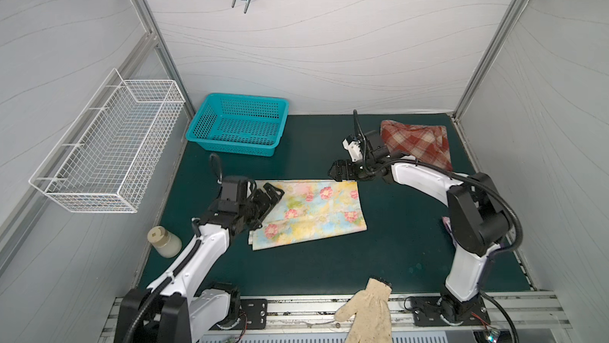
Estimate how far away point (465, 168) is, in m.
1.086
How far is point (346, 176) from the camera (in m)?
0.840
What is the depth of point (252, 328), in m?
0.728
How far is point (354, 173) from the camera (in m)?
0.854
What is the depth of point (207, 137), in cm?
114.4
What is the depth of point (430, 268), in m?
0.834
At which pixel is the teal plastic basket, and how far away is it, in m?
(236, 124), 1.205 m
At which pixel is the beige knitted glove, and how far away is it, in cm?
(369, 335), 71.9 cm
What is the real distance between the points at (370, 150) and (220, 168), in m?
0.391
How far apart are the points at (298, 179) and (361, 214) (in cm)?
25.3
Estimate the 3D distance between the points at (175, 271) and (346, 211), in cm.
57.1
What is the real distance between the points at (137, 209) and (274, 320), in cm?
45.4
